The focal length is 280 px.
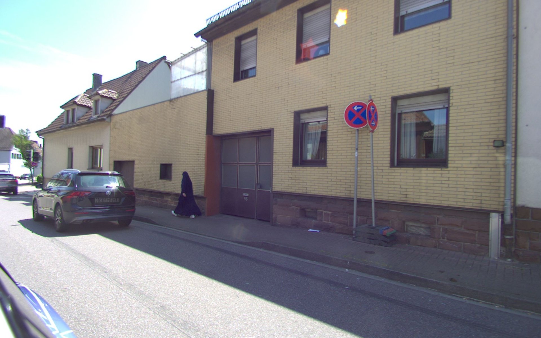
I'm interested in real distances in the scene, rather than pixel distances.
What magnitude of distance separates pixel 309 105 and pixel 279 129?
109cm

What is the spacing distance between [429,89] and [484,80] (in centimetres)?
84

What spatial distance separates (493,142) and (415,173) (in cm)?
131

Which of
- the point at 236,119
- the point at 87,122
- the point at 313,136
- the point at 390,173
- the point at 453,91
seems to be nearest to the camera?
the point at 453,91

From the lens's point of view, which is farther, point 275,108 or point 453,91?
point 275,108

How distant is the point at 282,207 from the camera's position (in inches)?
307

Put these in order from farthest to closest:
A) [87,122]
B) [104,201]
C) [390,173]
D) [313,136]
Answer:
[87,122] → [313,136] → [104,201] → [390,173]

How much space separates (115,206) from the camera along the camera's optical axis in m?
6.94

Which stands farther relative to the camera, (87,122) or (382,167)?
(87,122)

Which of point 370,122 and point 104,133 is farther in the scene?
point 104,133

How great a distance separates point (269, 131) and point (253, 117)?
26.4 inches

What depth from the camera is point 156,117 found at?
12038mm

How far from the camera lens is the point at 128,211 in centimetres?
727

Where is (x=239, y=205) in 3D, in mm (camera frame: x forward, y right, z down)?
(9483, -889, 1224)

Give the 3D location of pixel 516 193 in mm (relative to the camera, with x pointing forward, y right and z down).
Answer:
(4464, 3980, 395)

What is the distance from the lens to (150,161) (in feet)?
40.3

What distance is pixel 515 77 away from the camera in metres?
4.56

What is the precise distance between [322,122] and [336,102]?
3.11 ft

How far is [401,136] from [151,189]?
10053mm

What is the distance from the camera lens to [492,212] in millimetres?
4732

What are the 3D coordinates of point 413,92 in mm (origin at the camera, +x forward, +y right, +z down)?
(5624, 2940, -1471)

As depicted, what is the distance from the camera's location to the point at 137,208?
715cm

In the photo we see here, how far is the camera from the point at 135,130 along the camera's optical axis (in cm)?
1332
